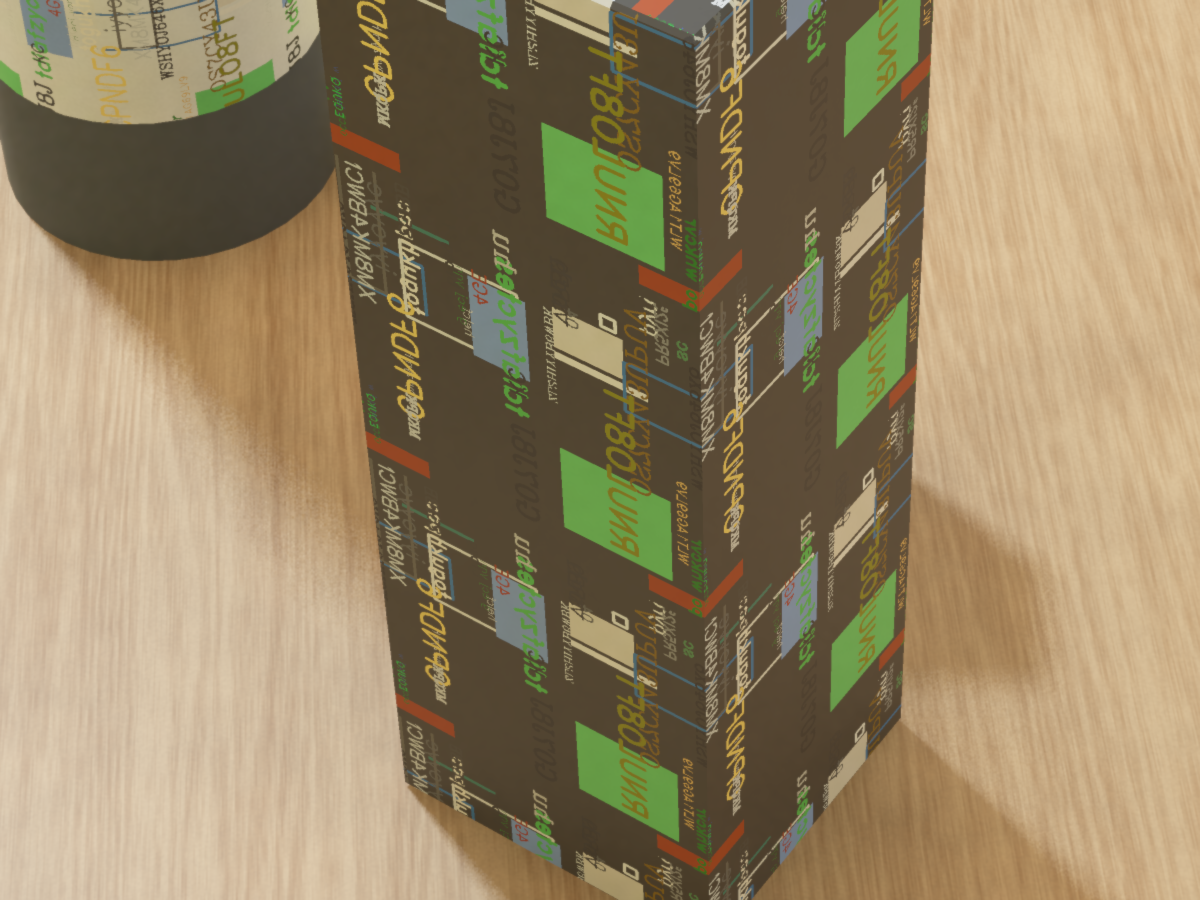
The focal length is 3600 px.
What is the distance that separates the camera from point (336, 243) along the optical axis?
2.599ft

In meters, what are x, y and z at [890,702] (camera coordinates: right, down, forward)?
(0.055, 0.048, 0.685)

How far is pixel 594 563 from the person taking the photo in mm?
600

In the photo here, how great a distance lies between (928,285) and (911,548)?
7.7cm

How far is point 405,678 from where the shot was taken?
0.66 m

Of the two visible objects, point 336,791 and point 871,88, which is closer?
point 871,88

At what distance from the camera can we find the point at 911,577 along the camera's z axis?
2.361 feet

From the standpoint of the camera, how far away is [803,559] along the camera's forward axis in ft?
2.02

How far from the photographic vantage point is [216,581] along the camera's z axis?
72.5cm

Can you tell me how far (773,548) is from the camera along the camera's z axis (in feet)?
1.98

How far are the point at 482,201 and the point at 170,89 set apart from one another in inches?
8.51

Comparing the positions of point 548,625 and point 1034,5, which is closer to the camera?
point 548,625

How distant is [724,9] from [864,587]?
16.9 centimetres

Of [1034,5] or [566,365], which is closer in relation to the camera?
[566,365]

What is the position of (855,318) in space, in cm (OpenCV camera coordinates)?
(4.2, -2.2, 59.2)

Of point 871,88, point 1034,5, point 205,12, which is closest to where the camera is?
point 871,88

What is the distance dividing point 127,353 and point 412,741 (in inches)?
5.45

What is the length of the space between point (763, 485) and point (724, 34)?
0.339ft

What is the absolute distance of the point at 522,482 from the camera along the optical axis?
597mm

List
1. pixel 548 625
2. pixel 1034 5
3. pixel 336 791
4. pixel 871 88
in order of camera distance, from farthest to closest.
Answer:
pixel 1034 5, pixel 336 791, pixel 548 625, pixel 871 88

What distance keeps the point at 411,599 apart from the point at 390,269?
3.27 inches

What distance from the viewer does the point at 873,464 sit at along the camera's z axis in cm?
62.6

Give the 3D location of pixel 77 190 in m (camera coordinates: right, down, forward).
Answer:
(-0.113, -0.056, 0.780)
